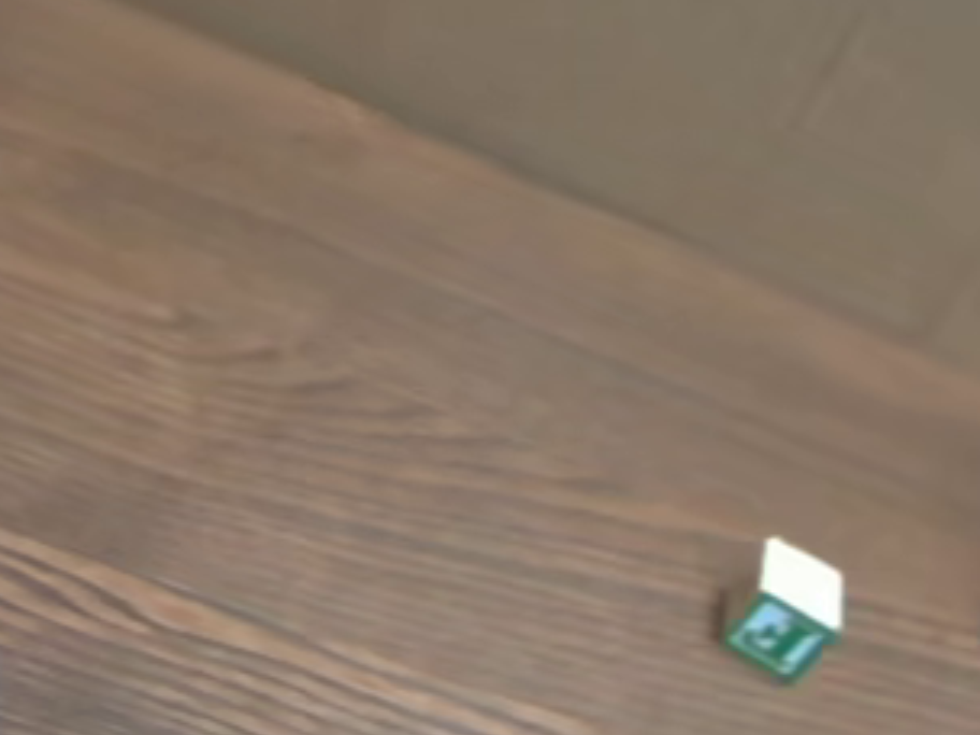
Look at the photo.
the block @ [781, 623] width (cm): 3
